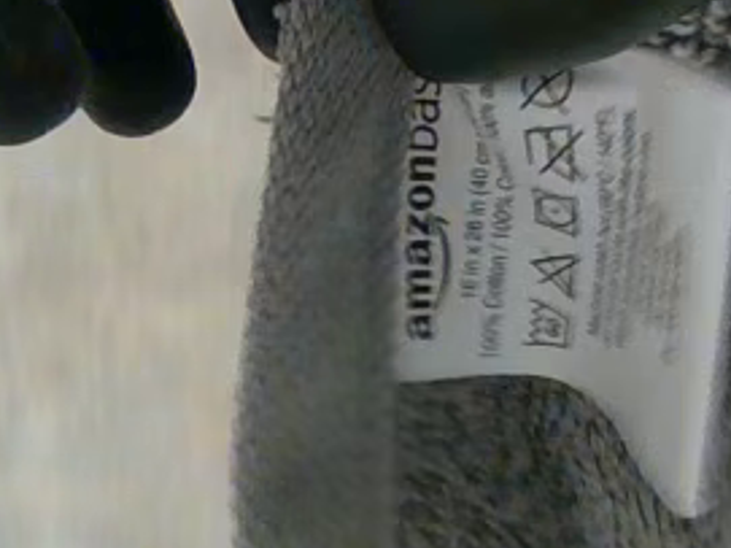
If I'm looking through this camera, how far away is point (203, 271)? 26.9 inches
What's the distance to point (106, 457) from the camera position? 27.4 inches
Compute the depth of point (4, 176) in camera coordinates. 25.9 inches
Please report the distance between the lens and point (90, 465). 27.3 inches
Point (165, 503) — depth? 27.7 inches
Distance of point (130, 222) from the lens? 26.5 inches
